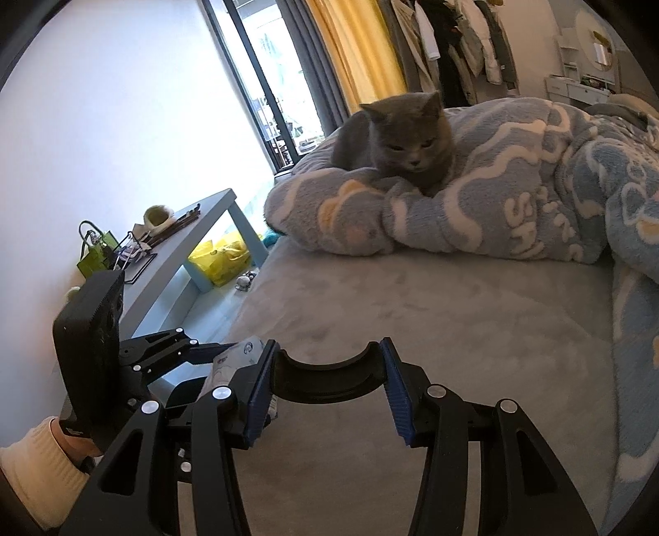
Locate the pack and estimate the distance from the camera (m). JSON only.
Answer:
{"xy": [233, 359], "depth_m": 0.196}

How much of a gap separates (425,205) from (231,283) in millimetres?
1145

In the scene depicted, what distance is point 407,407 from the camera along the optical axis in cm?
7.1

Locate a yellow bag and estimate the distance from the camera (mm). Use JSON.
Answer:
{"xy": [223, 256], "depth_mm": 1200}

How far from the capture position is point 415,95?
229 mm

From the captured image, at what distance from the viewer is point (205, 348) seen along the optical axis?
0.200 m

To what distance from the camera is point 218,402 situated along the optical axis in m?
0.068

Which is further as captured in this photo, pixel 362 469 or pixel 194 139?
pixel 194 139

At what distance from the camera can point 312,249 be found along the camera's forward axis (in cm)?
32.4

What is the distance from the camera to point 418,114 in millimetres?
229

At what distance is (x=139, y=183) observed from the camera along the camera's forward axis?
0.922 m

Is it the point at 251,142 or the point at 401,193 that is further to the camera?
the point at 251,142

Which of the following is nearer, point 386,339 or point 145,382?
point 386,339

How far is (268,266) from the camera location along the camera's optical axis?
388mm

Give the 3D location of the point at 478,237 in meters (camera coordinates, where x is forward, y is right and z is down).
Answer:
(0.237, 0.161, -0.044)

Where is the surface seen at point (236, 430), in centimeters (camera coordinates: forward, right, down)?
(6.1, -2.7, 4.5)

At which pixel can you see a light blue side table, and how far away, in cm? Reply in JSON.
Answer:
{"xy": [173, 256], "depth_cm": 57.7}

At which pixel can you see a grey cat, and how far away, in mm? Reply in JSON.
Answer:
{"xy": [404, 140], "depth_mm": 252}

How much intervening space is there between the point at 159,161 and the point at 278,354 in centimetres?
145.5

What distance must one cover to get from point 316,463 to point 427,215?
260 mm

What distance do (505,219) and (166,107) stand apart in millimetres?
1710
